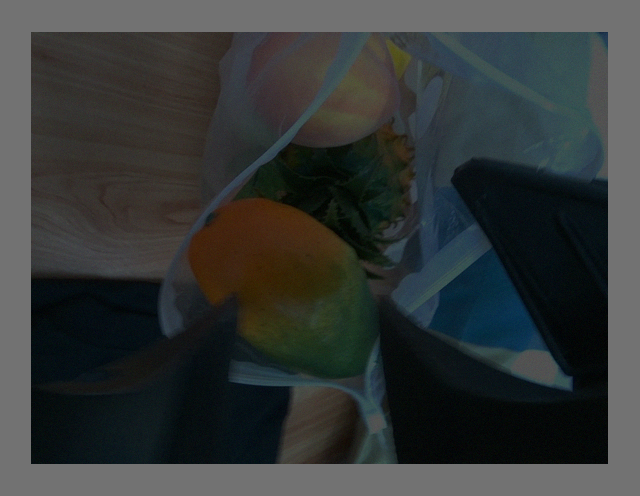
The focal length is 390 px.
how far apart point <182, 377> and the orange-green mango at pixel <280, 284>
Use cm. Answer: 6.3 centimetres
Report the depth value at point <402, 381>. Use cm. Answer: 10.5 centimetres
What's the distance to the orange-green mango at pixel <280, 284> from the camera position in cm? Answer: 14.0 centimetres
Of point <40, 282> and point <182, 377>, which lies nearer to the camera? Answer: point <182, 377>
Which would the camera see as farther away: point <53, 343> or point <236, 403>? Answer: point <236, 403>
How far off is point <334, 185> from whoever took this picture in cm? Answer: 20.2 centimetres
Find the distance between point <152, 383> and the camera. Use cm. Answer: 6.7 centimetres
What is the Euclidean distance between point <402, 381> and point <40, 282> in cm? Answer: 22.1 centimetres
